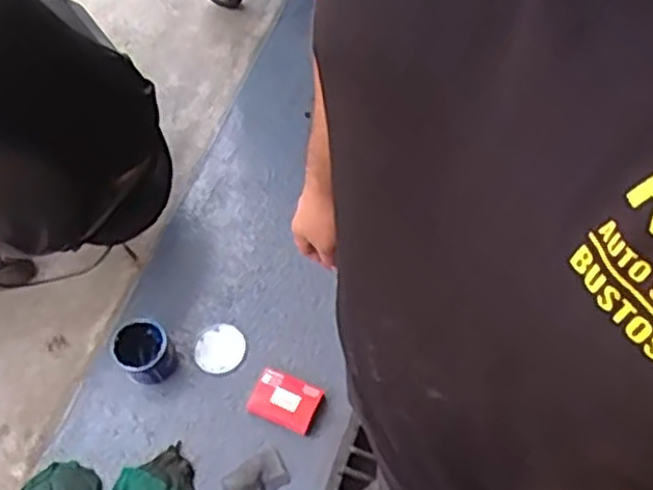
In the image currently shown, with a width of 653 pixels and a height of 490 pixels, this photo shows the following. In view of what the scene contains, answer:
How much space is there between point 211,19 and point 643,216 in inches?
73.28

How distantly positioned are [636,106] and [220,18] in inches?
73.02

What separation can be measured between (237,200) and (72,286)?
1.258 ft

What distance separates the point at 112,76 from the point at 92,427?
66.9cm

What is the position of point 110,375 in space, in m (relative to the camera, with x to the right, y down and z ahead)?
(-0.431, 0.260, 1.552)

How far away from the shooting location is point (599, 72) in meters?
0.211

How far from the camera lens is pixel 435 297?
12.97 inches

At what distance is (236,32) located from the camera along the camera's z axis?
6.336 ft

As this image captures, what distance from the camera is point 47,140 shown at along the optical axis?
133.1 cm

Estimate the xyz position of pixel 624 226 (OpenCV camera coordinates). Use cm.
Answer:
(8.2, -0.5, 21.2)

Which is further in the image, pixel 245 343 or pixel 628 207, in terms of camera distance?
pixel 245 343

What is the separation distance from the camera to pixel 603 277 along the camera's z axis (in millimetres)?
223

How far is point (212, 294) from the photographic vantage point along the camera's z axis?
62.61 inches

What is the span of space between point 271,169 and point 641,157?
5.057 feet

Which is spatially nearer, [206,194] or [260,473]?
[260,473]

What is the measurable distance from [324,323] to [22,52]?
73.1 centimetres

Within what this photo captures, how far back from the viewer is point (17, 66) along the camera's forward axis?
1.260 metres

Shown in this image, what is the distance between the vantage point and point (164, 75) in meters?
1.850

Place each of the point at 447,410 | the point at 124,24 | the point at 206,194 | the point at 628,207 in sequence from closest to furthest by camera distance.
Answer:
the point at 628,207 < the point at 447,410 < the point at 206,194 < the point at 124,24

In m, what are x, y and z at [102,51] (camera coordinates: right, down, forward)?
(-0.402, -0.347, 1.397)

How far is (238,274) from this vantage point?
1.618 metres

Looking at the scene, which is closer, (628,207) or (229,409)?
(628,207)

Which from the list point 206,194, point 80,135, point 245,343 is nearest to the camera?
point 80,135
